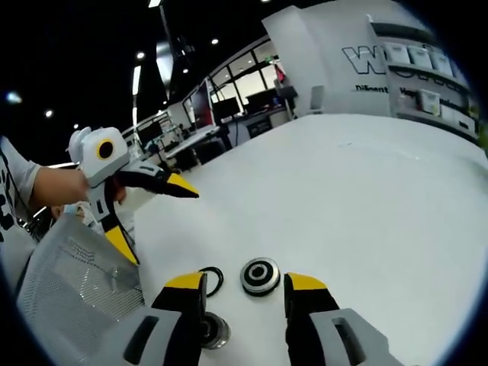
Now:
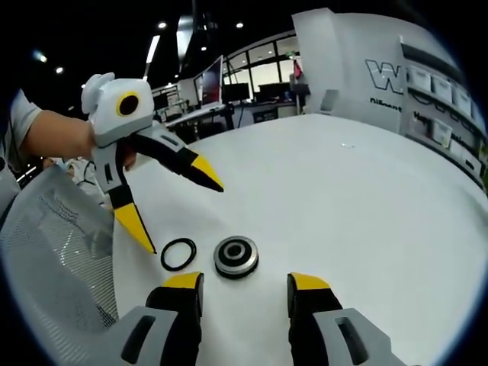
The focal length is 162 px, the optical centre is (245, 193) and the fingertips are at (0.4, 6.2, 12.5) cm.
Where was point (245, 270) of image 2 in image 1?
[270, 287]
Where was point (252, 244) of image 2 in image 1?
[272, 263]
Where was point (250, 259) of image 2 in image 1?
[273, 277]
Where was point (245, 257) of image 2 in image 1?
[268, 276]
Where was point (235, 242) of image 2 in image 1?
[257, 264]
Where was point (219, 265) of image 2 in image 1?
[246, 286]
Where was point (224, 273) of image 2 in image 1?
[251, 292]
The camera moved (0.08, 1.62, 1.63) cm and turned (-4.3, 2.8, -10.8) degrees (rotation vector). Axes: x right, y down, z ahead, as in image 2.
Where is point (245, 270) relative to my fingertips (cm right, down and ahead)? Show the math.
Same point in image 1: (270, 287)
Lens distortion: too large to triangulate
Depth ≈ 12.8 cm
Right of the camera ≈ 0.0 cm
Down from the camera ≈ 6.5 cm
Offset = (right, down, depth) - fingertips = (0.0, 6.5, 12.8) - (0.4, 6.2, 12.5) = (-0.4, 0.3, 0.3) cm
Between the fingers? yes
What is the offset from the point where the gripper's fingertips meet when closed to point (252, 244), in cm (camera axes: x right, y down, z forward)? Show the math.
Same point in image 1: (272, 263)
Lens distortion: small
With the camera's turn undone = (272, 263) rotated by (4.3, -2.8, 10.8) degrees = (251, 252)
Parallax in y = 252 - 244 = 8 px, too small to triangulate
Depth ≈ 14.7 cm
Right of the camera = (x - centre x) × depth / focal length = (252 - 245) × 14.7 / 162 = 0.6 cm
Down from the camera = (y - centre y) × depth / focal length = (244 - 193) × 14.7 / 162 = 4.6 cm
Offset = (right, down, depth) - fingertips = (0.6, 4.6, 14.7) - (0.4, 6.2, 12.5) = (0.2, -1.6, 2.2) cm
Between the fingers? no
